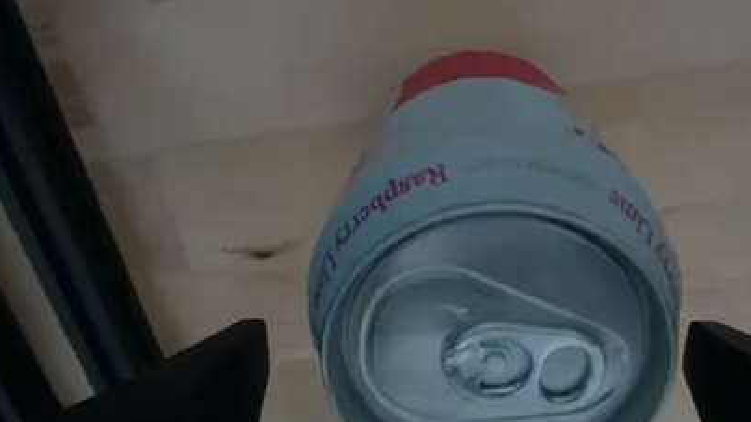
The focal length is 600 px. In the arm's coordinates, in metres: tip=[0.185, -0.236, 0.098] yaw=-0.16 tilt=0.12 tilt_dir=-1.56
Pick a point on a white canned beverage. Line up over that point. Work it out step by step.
White canned beverage: at (495, 272)
Going straight down, the gripper lands at: (487, 354)
Error right in the picture: about -0.001 m
Error up in the picture: about 0.028 m
Picture right, in the arm's axes = (cos(yaw), sin(yaw)) = (cos(-0.16), sin(-0.16)) = (0.987, -0.159)
Picture up, in the arm's axes = (-sin(yaw), cos(yaw)) = (0.159, 0.987)
Move = error right * picture right + error up * picture up = -0.001 * (0.987, -0.159) + 0.028 * (0.159, 0.987) = (0.003, 0.028) m
Target = tip + move = (0.185, -0.236) + (0.003, 0.028) = (0.188, -0.208) m
Distance to move = sqrt(0.003^2 + 0.028^2) = 0.028 m
Lined up before moving (within 0.02 m)? 0.028 >= 0.02, so no
